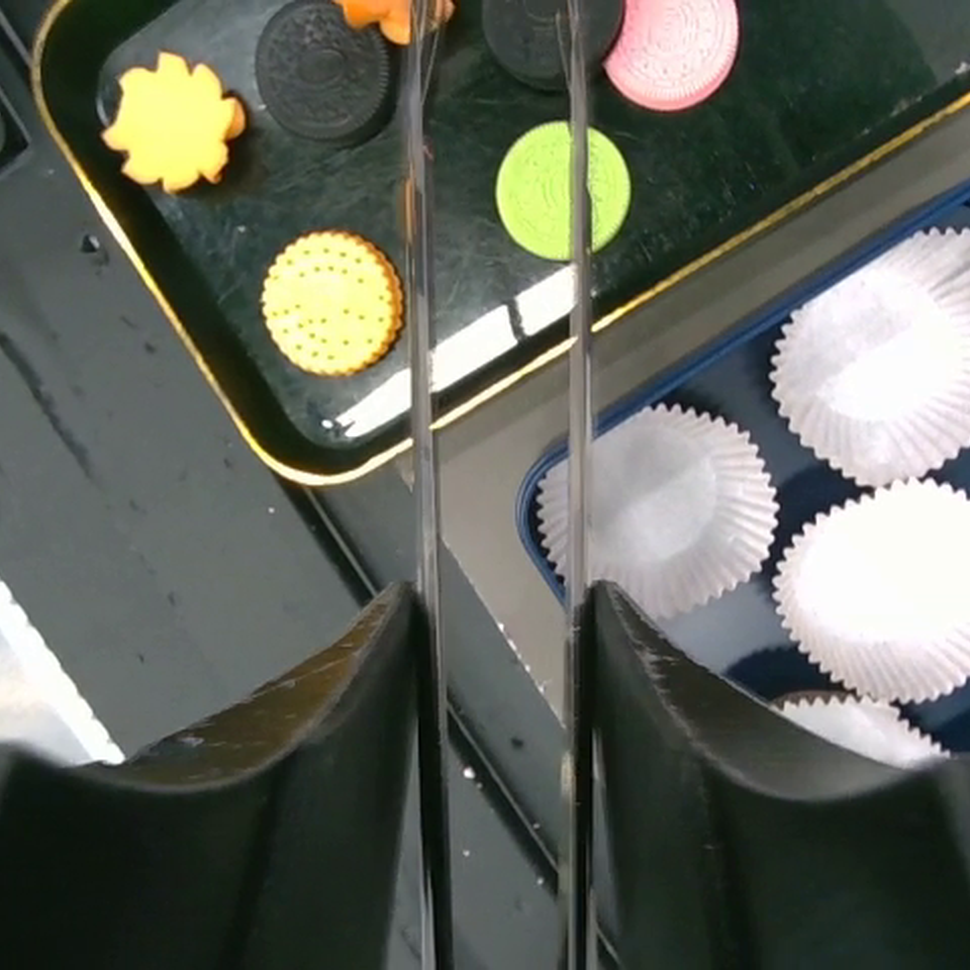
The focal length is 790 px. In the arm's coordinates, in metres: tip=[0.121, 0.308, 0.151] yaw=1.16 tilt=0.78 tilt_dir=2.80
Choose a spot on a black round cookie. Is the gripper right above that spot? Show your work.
Black round cookie: at (326, 71)
Spot straight below the gripper: (527, 530)
Gap right in the image ≈ -0.068 m
Gap up in the image ≈ 0.145 m
Image right, in the arm's axes = (cos(yaw), sin(yaw)) = (cos(1.16), sin(1.16)) = (0.399, 0.917)
Image up, in the arm's axes = (-sin(yaw), cos(yaw)) = (-0.917, 0.399)
Move = gap right × image right + gap up × image up = -0.068 × (0.399, 0.917) + 0.145 × (-0.917, 0.399) = (-0.160, -0.005) m
Target = tip + move = (0.121, 0.308) + (-0.160, -0.005) = (-0.039, 0.303) m
Length of the move = √((-0.160)² + (-0.005)²) = 0.160 m
Lined up (within 0.02 m)? 0.160 ≥ 0.02, so no
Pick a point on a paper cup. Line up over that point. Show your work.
Paper cup: at (896, 364)
Spot straight below the gripper: (527, 530)
Gap right in the image ≈ 0.117 m
Gap up in the image ≈ 0.052 m
Image right, in the arm's axes = (cos(yaw), sin(yaw)) = (cos(1.16), sin(1.16)) = (0.399, 0.917)
Image up, in the arm's axes = (-sin(yaw), cos(yaw)) = (-0.917, 0.399)
Move = gap right × image right + gap up × image up = 0.117 × (0.399, 0.917) + 0.052 × (-0.917, 0.399) = (-0.001, 0.128) m
Target = tip + move = (0.121, 0.308) + (-0.001, 0.128) = (0.120, 0.436) m
Length of the move = √((-0.001)² + 0.128²) = 0.128 m
Lined up already (within 0.02 m)? 0.128 ≥ 0.02, so no
